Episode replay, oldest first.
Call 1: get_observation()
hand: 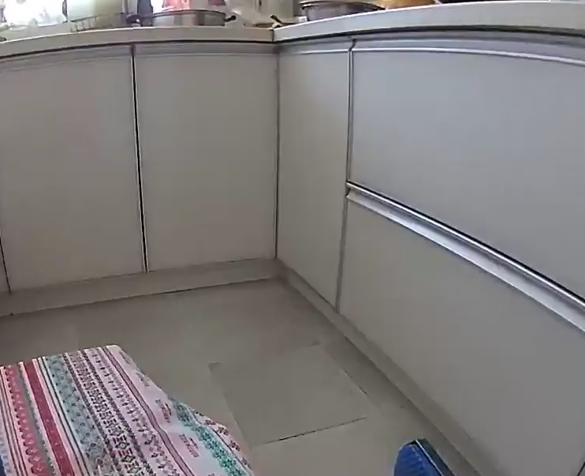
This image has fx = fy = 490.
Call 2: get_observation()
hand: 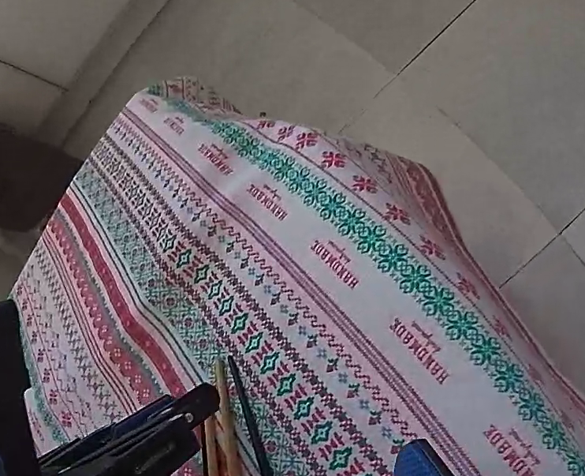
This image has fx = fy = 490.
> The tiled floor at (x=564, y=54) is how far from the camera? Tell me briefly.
Approximately 19.0 inches.
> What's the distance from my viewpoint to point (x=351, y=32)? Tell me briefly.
27.3 inches or so.
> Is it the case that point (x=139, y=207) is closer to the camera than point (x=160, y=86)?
Yes
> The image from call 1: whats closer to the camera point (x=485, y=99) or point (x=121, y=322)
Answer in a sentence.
I'd say point (x=485, y=99).
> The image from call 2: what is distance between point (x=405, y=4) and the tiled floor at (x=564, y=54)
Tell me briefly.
Roughly 9.9 inches in a straight line.
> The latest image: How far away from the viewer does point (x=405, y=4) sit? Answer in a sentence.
The depth is 25.4 inches.
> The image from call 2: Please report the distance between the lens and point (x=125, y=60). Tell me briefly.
44.0 inches or so.
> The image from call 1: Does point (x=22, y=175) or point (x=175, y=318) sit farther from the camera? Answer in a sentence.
Point (x=175, y=318) is the farther one.
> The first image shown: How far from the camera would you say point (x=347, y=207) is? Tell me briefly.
Maybe 43.9 inches.
